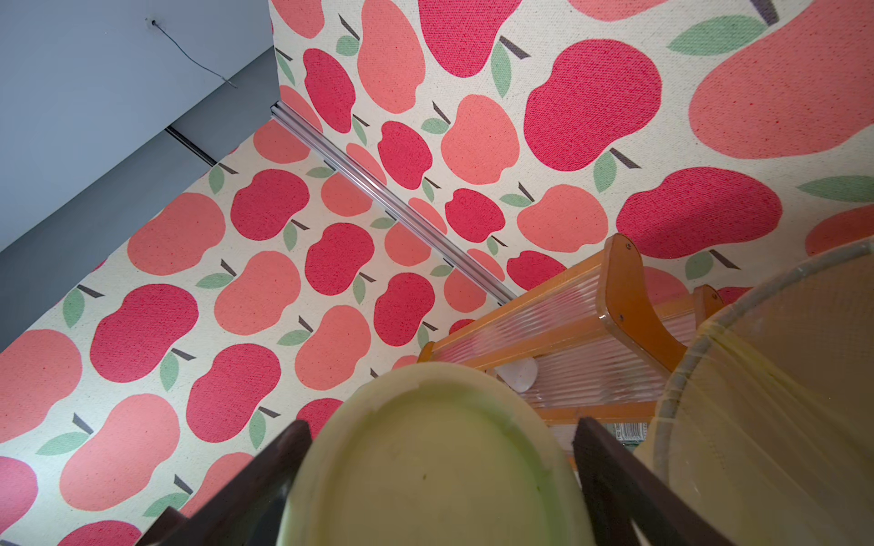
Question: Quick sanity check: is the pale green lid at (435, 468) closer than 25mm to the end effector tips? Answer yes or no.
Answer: Yes.

